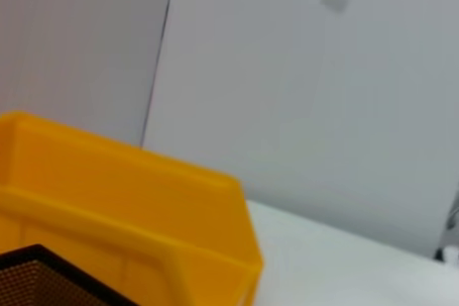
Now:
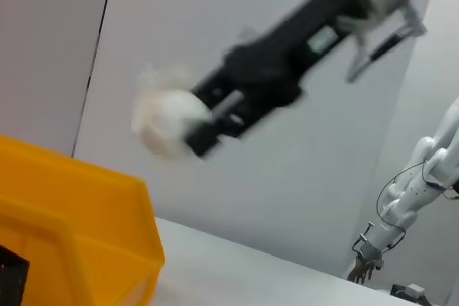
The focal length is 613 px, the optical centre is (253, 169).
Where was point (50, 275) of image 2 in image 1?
[155, 303]
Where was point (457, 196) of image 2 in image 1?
out of view
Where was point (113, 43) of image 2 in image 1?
[185, 13]
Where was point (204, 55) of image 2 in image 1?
[283, 22]
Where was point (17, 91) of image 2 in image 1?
[92, 73]
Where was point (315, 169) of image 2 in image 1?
[406, 144]
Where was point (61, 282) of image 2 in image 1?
out of view
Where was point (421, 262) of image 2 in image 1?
out of view
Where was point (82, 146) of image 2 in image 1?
[155, 124]
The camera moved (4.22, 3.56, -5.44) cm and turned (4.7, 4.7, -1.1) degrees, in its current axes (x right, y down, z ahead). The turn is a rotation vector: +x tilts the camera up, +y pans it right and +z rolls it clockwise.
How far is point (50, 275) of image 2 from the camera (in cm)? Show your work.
In image 1: (155, 303)
Lens distortion: small
Corrected for the turn = (155, 303) rotated by (-4.7, -4.7, 1.1) degrees = (97, 357)
Parallax in y = 357 − 275 = 82 px
Pixels from centre = 357 − 169 = 188 px
Depth = (focal length × move down − pixels from centre × move ahead) ÷ parallax = (613 × 3.56 − 188 × (-5.44)) ÷ 82 = (2182.28 − (-1022.72)) ÷ 82 = 3205 ÷ 82 = 39.1 cm
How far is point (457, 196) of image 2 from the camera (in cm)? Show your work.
In image 1: out of view, so can't triangulate
Estimated depth ≈ 240.5 cm
